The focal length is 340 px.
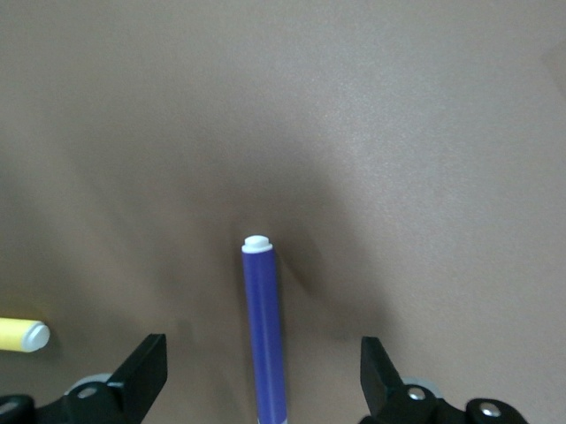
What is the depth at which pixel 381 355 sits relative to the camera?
13.1 cm

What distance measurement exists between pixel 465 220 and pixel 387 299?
52 millimetres

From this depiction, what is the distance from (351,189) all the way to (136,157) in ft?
0.351

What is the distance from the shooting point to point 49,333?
0.189 meters

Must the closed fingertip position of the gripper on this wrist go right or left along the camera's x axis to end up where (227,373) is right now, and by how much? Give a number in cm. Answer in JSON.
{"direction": "left", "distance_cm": 2.1}

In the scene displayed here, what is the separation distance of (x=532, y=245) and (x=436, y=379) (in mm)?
80

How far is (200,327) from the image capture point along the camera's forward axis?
0.590 ft

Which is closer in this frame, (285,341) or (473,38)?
(473,38)

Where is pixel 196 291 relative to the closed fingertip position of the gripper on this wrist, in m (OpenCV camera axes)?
(-0.036, -0.023, 0.013)

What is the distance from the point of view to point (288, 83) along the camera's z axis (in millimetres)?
158

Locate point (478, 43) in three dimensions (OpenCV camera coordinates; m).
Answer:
(0.084, -0.075, 0.148)

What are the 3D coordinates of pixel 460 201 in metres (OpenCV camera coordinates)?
(0.081, -0.007, 0.159)

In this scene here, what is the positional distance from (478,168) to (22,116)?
0.737 ft

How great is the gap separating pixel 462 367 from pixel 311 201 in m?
0.113

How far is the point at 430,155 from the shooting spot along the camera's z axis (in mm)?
157

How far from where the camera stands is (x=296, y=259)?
17.0cm

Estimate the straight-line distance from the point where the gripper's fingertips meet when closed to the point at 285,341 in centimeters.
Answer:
1.6

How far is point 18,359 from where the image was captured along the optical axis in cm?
19.3

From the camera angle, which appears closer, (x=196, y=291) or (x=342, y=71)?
(x=342, y=71)

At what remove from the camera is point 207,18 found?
15.8cm

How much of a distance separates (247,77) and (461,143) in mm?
103

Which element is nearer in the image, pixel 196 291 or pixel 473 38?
pixel 473 38

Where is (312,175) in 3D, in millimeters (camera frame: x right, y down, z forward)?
(13, -19, 163)

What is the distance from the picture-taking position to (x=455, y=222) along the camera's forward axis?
0.160 m

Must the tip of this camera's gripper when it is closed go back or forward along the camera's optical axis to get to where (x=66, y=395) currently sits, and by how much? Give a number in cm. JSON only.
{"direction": "back", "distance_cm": 6.0}
